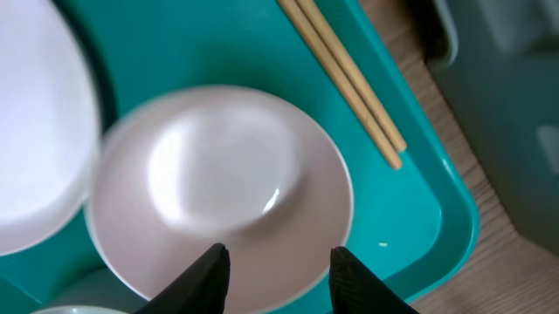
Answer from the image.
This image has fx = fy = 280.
I'd like the distance from the camera to the point at column 537, row 227.
1. 16.8 centimeters 2. 9.9 centimeters
Answer: 1.
I need the actual distance from the point at column 441, row 284 to the point at column 228, row 76, not the on-screen one.
1. 11.2 centimeters 2. 21.3 centimeters 3. 40.2 centimeters
Answer: 2.
Estimate the camera's range to the point at column 388, row 189.
1. 18.0 centimeters 2. 31.9 centimeters 3. 56.8 centimeters 4. 10.1 centimeters
Answer: 1.
Please estimate how far the point at column 188, row 112 lies from the point at column 517, row 201.
1. 11.3 centimeters 2. 20.0 centimeters
Answer: 2.
How far is the point at column 441, row 284 from me, looking through this camera?
1. 38.4 centimeters 2. 69.9 centimeters 3. 21.1 centimeters
Answer: 3.
how far away is the point at column 197, row 186 from the camera in this shot
1. 16.8 centimeters 2. 3.8 centimeters 3. 35.7 centimeters 4. 7.9 centimeters
Answer: 1.
Find the depth of the point at column 228, row 76.
1. 34.1 centimeters 2. 163.5 centimeters 3. 15.5 centimeters 4. 74.6 centimeters
Answer: 3.
